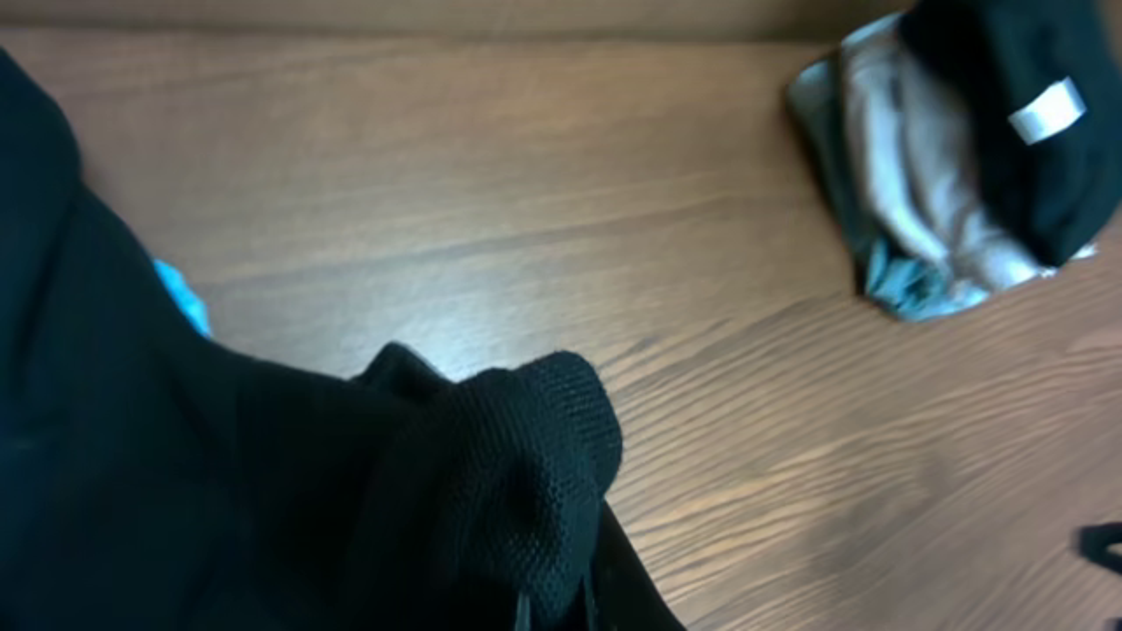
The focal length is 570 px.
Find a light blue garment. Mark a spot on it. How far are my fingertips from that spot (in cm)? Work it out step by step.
Where the fingertips would meet: pixel (556, 519), depth ≈ 9.5 cm
Light blue garment: pixel (188, 304), depth ≈ 30.7 cm
Forward = object depth - fingertip depth = 30.7 - 9.5 = 21.2 cm
Right of the fingertips ≈ -20.2 cm
Down from the fingertips ≈ -4.1 cm
Total distance = √(forward² + right² + down²) = √(21.2² + (-20.2)² + (-4.1)²) = 29.6 cm
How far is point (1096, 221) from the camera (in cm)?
43.8
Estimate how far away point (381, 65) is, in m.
0.40
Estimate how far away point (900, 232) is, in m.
0.48
